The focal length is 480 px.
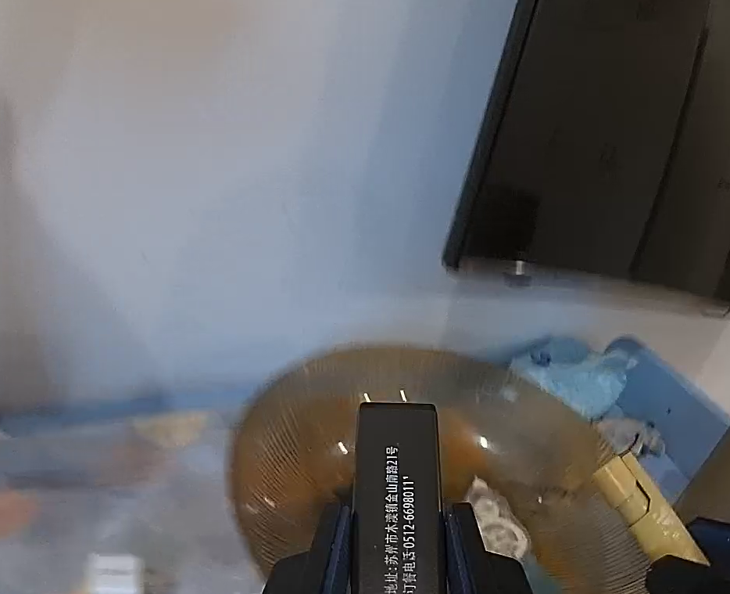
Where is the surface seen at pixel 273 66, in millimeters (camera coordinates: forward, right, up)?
(291, -61, 156)

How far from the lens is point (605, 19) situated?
246mm

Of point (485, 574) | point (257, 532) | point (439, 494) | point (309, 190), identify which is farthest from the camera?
point (309, 190)

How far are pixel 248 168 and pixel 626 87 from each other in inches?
10.43

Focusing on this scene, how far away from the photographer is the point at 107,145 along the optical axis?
0.878 ft

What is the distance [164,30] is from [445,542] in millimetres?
309

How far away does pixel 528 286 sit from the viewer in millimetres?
481

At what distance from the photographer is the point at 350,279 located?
0.392 m

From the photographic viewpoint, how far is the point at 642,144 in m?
0.305

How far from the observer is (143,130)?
0.275 meters

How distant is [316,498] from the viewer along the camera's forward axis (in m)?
0.279

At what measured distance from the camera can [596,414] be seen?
425 mm

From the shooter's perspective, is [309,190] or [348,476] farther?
[309,190]

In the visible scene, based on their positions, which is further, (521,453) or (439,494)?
(521,453)

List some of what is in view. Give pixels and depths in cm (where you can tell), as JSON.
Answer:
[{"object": "ribbed amber glass bowl", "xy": [315, 464]}, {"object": "black lighter", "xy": [399, 537], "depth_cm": 10.4}, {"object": "yellow lighter", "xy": [643, 501], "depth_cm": 13.1}]

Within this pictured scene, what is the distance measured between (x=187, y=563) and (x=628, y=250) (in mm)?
394

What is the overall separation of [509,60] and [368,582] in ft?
0.882

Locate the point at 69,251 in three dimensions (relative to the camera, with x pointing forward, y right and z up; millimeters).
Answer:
(284, -201, 40)
